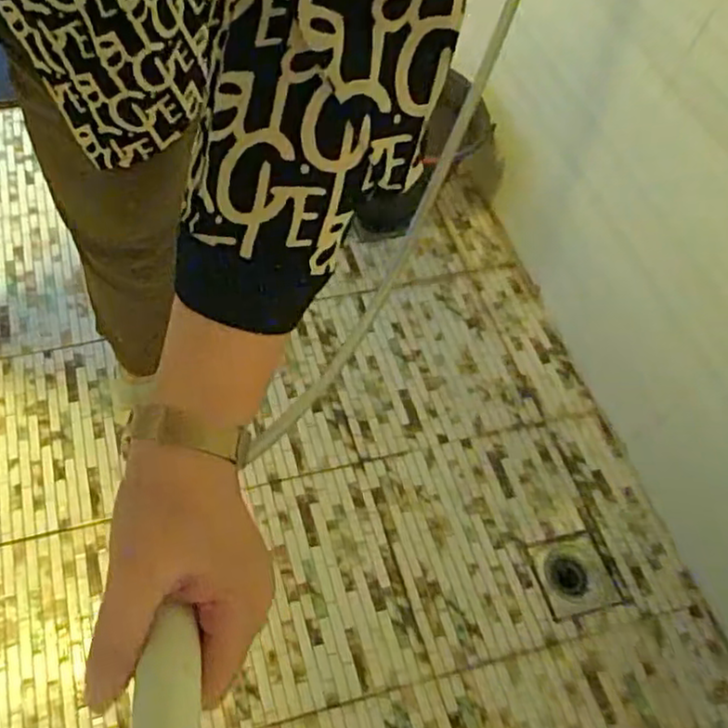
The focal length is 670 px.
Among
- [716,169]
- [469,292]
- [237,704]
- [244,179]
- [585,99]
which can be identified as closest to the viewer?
[244,179]

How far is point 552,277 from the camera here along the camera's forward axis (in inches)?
49.76

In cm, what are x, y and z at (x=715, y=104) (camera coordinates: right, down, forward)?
(41.6, -31.4, 88.3)

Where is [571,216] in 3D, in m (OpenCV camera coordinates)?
(0.330, -0.241, 1.161)

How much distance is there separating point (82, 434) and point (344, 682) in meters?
0.51

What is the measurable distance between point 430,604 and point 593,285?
0.59 meters

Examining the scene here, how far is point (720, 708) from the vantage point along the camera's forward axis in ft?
3.08

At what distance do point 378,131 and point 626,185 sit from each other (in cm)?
86.2

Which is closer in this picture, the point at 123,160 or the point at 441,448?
the point at 123,160

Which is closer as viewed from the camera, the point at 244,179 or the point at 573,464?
the point at 244,179

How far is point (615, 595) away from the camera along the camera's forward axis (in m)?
0.98

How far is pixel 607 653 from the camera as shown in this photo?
3.115 feet

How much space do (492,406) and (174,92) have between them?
2.457ft

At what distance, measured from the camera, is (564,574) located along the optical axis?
3.232 feet

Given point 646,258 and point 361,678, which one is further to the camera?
point 646,258

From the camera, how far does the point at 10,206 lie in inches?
45.32

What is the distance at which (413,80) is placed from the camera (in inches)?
10.93

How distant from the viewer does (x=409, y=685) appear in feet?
2.87

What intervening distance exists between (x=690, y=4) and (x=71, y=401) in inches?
38.49

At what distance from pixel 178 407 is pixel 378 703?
0.71m

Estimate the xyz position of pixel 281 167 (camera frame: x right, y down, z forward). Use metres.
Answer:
(-0.035, -0.080, 0.272)

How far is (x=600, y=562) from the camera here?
39.41 inches

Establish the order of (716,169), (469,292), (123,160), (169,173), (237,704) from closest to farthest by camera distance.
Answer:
1. (123,160)
2. (169,173)
3. (237,704)
4. (716,169)
5. (469,292)
